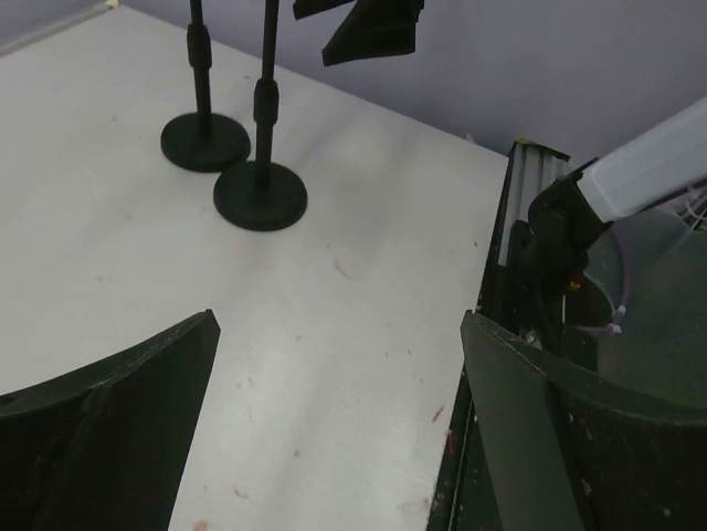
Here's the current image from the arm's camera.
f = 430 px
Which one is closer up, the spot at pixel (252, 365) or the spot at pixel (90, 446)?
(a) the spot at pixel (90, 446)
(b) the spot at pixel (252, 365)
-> a
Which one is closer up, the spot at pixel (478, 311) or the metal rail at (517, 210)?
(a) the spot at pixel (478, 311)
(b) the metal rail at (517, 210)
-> a
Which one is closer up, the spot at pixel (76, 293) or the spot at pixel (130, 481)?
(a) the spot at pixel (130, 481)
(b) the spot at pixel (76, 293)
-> a
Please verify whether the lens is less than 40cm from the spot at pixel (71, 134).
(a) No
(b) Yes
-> a
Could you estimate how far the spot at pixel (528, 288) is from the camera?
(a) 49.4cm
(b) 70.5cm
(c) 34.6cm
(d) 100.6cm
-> a
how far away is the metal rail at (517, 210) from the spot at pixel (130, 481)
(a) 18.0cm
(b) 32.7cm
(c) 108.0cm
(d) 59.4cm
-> d
